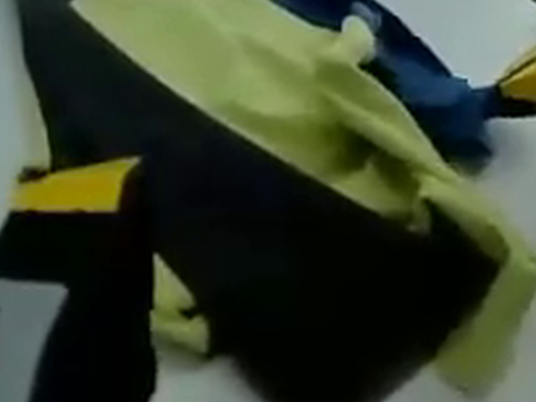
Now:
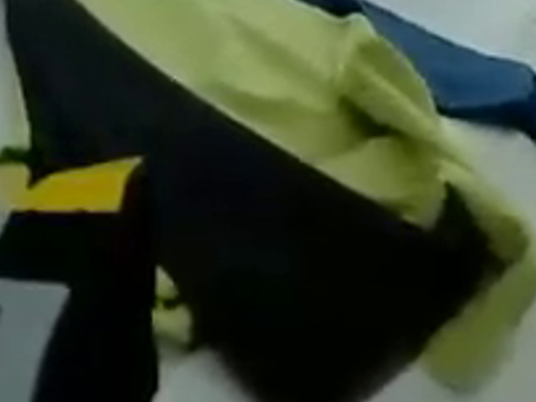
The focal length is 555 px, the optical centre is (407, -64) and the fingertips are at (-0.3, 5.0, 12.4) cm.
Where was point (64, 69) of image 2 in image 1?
[82, 92]
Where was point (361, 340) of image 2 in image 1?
[371, 346]
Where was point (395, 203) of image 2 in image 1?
[402, 215]
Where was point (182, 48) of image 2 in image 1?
[195, 69]
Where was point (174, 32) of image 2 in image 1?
[187, 53]
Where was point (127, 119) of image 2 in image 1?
[140, 136]
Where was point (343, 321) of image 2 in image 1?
[354, 328]
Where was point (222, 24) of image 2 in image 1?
[233, 45]
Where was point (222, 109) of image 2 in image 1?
[234, 128]
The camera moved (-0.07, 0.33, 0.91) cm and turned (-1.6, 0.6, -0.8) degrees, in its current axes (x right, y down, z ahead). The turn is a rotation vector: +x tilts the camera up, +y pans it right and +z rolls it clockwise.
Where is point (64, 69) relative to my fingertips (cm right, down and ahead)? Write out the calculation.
Same point in image 1: (82, 92)
Lens distortion: too large to triangulate
Depth by eye ≈ 20.3 cm
Right of the camera ≈ -15.0 cm
Down from the camera ≈ 5.8 cm
From the fingertips = (right, down, depth) - fingertips = (-15.0, 5.8, 20.3) - (-0.3, 5.0, 12.4) = (-14.7, 0.8, 7.9) cm
Between the fingers? no
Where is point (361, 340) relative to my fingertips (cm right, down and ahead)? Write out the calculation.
Same point in image 1: (371, 346)
Lens distortion: too large to triangulate
Depth by eye ≈ 16.8 cm
Right of the camera ≈ -1.8 cm
Down from the camera ≈ 15.3 cm
From the fingertips = (right, down, depth) - fingertips = (-1.8, 15.3, 16.8) - (-0.3, 5.0, 12.4) = (-1.5, 10.3, 4.4) cm
Between the fingers? no
